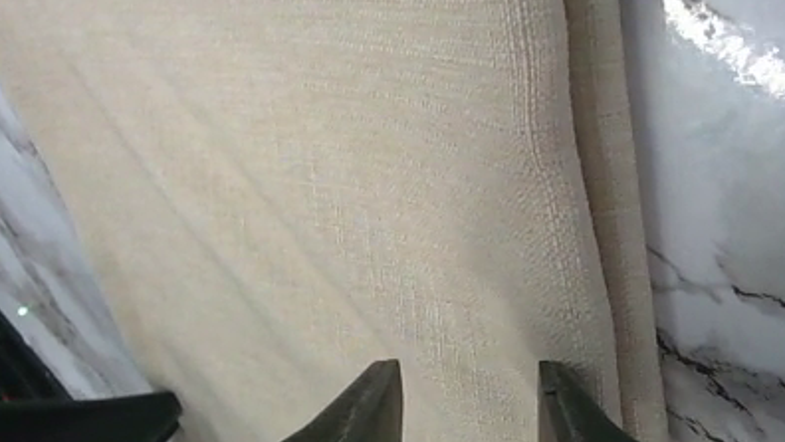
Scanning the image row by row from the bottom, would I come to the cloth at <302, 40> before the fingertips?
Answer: no
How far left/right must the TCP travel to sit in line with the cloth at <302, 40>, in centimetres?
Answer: 3.7 centimetres to the left
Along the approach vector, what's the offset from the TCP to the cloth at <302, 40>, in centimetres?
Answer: 7.1 centimetres
